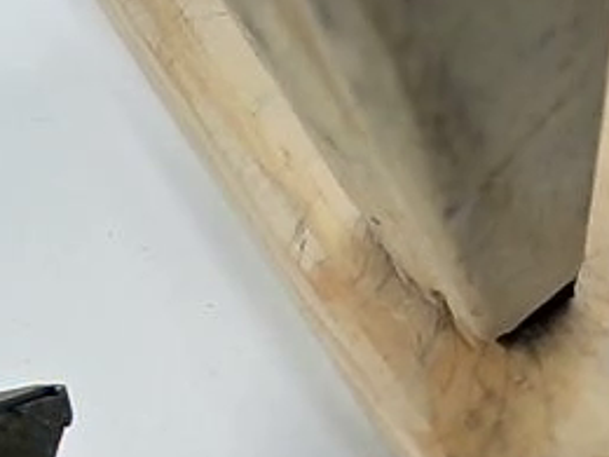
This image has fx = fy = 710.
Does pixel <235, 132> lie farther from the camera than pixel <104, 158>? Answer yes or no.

no

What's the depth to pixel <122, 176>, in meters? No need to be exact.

Somewhere near 0.18 m.

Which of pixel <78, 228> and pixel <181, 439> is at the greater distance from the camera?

The more distant is pixel <78, 228>.

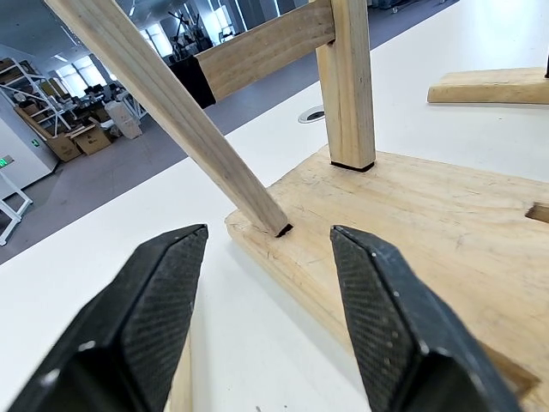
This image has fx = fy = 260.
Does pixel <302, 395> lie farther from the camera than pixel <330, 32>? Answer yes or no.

no

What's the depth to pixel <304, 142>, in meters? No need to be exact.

Somewhere near 0.35 m.

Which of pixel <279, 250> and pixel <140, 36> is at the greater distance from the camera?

The more distant is pixel <279, 250>.

